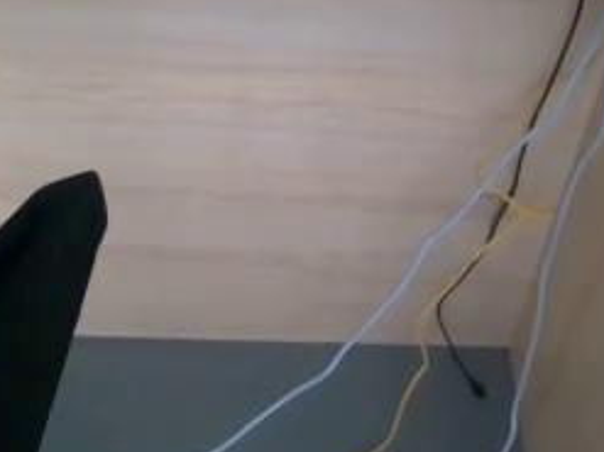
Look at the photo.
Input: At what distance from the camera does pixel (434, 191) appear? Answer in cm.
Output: It's about 106.1 centimetres away.
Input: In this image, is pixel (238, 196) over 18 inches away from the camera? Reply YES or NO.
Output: YES.
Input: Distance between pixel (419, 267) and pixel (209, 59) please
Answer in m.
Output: Just about 0.432 metres.
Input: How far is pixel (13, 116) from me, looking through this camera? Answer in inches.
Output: 39.0 inches or so.
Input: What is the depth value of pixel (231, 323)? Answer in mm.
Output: Around 1268 millimetres.
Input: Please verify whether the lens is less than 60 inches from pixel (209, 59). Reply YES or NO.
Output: YES.
